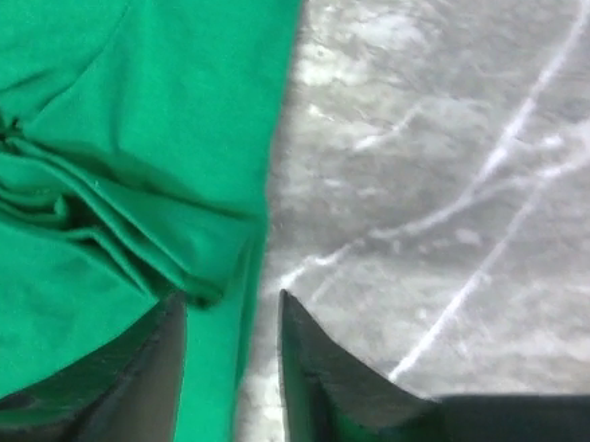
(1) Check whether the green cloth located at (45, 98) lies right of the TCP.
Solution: no
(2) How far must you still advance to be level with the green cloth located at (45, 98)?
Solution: around 5.5 cm
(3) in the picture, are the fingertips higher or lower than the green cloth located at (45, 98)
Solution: lower
